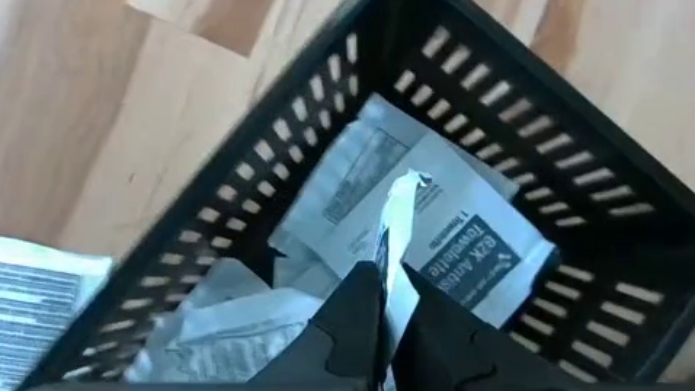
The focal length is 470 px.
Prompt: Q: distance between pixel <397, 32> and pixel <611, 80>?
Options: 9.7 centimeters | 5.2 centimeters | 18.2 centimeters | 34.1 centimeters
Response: 9.7 centimeters

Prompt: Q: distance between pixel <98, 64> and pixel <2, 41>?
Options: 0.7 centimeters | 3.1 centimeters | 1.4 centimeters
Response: 3.1 centimeters

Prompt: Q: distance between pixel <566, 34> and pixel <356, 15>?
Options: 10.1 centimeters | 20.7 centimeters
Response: 10.1 centimeters

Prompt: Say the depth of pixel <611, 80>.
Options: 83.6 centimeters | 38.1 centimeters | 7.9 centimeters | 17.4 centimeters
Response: 17.4 centimeters

